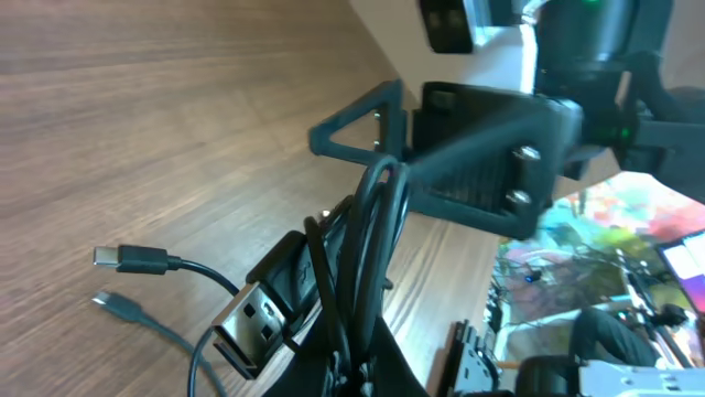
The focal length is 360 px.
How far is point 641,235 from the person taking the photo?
1.996m

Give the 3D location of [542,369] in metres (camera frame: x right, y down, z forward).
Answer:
(0.192, 0.172, 0.358)

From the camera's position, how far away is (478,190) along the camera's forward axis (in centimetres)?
17.0

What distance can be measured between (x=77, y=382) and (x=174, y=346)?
0.059 metres

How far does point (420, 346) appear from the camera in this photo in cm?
46.0

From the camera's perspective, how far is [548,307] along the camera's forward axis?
230.5cm

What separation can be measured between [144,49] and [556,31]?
1.206 feet

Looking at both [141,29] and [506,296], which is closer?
[141,29]

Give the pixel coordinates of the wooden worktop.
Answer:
[165,110]

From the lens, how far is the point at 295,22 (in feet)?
1.927

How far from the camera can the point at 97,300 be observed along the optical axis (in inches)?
9.51

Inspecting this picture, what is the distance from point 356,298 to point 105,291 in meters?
0.243

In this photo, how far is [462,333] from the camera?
52.0 centimetres

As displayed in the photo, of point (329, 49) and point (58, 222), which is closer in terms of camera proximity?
point (58, 222)

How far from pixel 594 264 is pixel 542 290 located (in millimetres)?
363

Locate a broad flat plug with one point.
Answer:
[248,329]

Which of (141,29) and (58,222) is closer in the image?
(58,222)

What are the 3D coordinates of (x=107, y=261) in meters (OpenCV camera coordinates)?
(-0.172, 0.044, 0.247)

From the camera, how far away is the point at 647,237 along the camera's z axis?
197.5 cm
